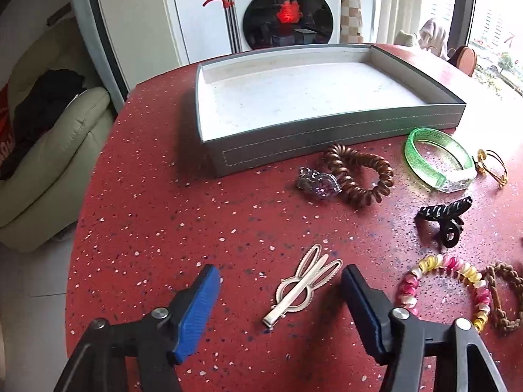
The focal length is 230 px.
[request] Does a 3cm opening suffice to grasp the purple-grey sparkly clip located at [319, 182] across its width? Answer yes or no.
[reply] Yes.
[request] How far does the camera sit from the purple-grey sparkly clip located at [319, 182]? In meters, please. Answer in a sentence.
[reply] The purple-grey sparkly clip located at [319, 182] lies at roughly 0.150m from the camera.
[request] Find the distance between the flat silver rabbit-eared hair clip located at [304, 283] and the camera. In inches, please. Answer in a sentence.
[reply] The flat silver rabbit-eared hair clip located at [304, 283] is at a depth of 4.8in.
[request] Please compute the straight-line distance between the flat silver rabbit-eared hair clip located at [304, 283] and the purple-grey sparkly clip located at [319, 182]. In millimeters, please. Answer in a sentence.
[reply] The real-world distance between the flat silver rabbit-eared hair clip located at [304, 283] and the purple-grey sparkly clip located at [319, 182] is approximately 67mm.
